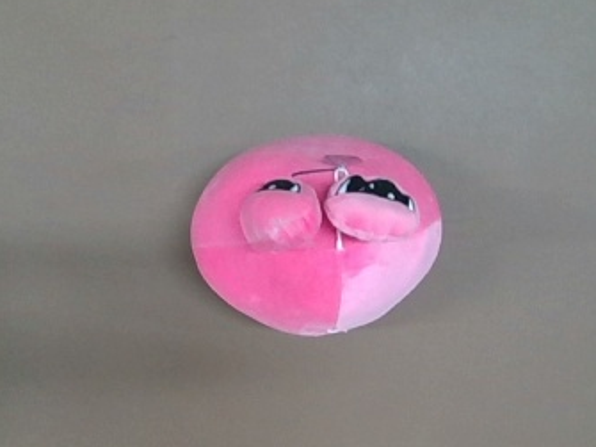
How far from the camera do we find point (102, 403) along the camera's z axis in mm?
621

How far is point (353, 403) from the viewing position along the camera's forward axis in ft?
2.04

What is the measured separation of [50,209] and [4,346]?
5.35 inches

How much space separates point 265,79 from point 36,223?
23.7 centimetres

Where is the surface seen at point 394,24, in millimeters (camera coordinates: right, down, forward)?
(78, -163, 582)

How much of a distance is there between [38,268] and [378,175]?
0.33 m

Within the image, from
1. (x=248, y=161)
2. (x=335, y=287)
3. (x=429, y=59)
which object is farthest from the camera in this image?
(x=429, y=59)

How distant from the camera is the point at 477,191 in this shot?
598 mm

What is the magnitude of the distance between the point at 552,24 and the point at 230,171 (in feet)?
0.97

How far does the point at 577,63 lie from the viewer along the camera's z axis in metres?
0.58

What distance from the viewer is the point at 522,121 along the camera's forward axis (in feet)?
1.94

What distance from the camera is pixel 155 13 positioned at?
58.1 cm

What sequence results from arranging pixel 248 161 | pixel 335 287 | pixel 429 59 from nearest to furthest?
pixel 335 287 → pixel 248 161 → pixel 429 59

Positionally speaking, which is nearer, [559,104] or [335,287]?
[335,287]

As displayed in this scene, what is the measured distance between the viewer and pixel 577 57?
585 millimetres

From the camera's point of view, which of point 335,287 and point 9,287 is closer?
point 335,287

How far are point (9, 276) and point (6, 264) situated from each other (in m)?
0.01

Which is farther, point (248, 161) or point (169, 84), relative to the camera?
point (169, 84)

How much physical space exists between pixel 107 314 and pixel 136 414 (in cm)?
9.8

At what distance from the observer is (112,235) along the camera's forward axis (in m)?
0.60

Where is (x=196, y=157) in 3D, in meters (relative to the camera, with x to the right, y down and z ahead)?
(-0.087, -0.056, 0.595)

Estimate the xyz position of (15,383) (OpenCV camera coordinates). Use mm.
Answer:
(-262, 148, 619)

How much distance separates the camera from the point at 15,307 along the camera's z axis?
24.05 inches
